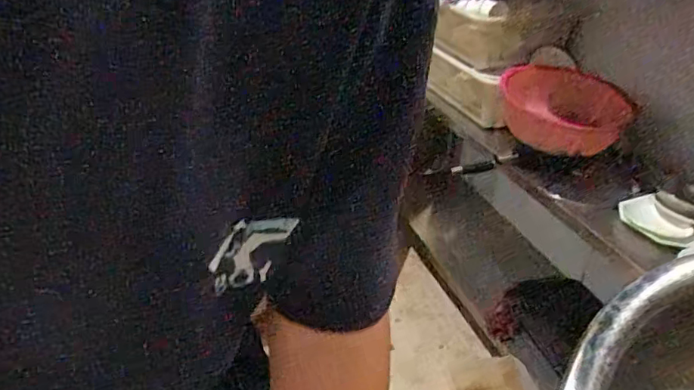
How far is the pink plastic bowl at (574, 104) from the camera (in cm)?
153.0
